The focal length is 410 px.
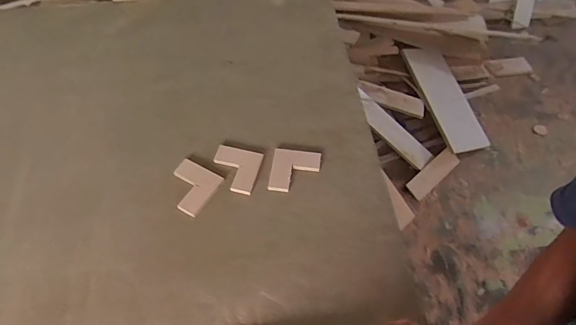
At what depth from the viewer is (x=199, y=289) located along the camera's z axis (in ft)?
2.12

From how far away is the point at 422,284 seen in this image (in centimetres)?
140.2

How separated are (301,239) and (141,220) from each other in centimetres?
27.9

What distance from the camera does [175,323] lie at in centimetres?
62.1

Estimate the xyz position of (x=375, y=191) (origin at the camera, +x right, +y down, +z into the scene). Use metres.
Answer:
(0.158, 0.052, 0.742)

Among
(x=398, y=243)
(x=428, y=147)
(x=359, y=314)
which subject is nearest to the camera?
(x=359, y=314)

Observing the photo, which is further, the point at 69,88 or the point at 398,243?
the point at 69,88

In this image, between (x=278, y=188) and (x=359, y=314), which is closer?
(x=359, y=314)

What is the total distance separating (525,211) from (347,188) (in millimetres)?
1112

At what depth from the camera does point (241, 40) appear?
37.91 inches

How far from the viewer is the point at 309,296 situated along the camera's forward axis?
636mm

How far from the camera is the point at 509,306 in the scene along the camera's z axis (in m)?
0.50

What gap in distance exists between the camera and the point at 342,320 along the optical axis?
61.7cm

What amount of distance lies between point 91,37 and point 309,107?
0.55 meters

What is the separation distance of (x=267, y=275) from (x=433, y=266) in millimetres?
969

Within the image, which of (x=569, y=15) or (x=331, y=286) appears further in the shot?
(x=569, y=15)

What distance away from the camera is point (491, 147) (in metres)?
1.66

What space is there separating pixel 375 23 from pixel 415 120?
42.3 cm

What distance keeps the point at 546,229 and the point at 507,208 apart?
0.15m

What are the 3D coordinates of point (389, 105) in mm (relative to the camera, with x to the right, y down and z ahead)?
(405, -227, 1638)

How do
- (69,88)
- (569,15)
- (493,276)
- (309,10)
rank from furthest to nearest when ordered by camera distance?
1. (569,15)
2. (493,276)
3. (309,10)
4. (69,88)

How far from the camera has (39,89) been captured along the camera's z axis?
865 millimetres

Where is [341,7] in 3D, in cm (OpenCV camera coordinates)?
(21.1, -60.6, 159.9)
